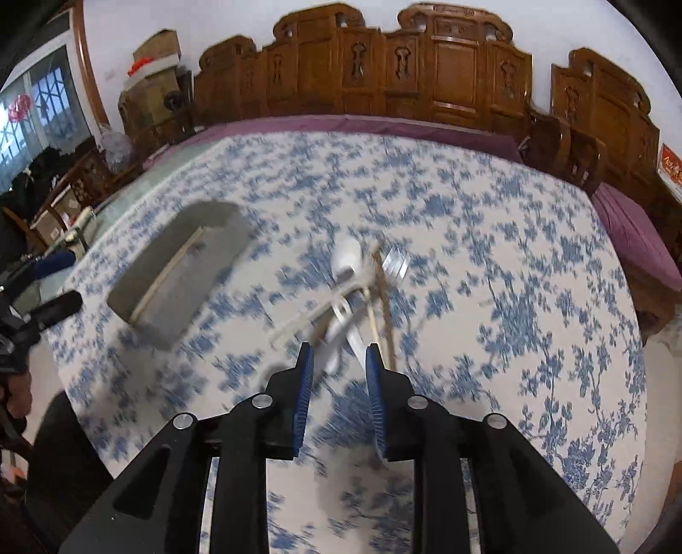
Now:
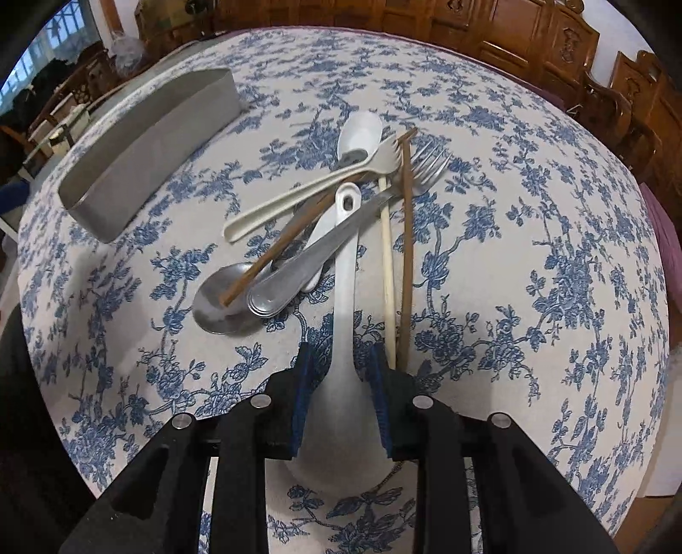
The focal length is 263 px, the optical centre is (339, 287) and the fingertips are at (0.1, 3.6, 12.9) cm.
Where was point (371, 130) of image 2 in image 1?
[354, 253]
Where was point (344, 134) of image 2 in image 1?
[334, 258]
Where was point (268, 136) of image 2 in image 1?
[278, 261]
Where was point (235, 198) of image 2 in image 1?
[268, 316]
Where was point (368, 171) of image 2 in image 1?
[356, 285]
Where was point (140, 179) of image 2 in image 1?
[184, 299]
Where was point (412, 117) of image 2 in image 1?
[380, 226]
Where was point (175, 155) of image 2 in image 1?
[207, 279]
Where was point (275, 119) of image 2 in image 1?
[280, 245]
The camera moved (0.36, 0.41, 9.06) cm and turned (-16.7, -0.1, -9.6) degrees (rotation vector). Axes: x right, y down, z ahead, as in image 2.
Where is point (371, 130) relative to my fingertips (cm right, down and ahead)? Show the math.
In image 1: (354, 253)
Lens distortion: too large to triangulate
Depth by eye ≈ 17.8 cm
Right of the camera ≈ 2.5 cm
Down from the camera ≈ -12.3 cm
From the fingertips = (right, down, depth) − fingertips = (2.5, -12.3, 17.8) − (0.1, 3.6, 12.9) = (2.4, -15.9, 4.9) cm
Would the fingertips close on that exact spot? no
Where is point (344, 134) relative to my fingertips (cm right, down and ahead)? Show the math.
In image 1: (334, 258)
Lens distortion: too large to triangulate
Depth by eye ≈ 18.1 cm
Right of the camera ≈ 0.4 cm
Down from the camera ≈ -12.0 cm
From the fingertips = (right, down, depth) − fingertips = (0.4, -12.0, 18.1) − (0.1, 3.6, 12.9) = (0.3, -15.6, 5.2) cm
Would the fingertips close on that exact spot? no
